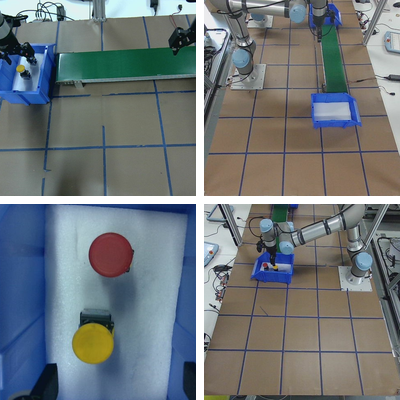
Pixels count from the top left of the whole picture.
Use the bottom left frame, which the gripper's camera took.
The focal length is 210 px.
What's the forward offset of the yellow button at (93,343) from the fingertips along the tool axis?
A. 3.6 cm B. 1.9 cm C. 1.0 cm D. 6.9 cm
A. 3.6 cm
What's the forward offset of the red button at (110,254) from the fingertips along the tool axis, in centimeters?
2.3 cm.
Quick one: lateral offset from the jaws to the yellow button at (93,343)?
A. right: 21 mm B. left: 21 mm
B. left: 21 mm
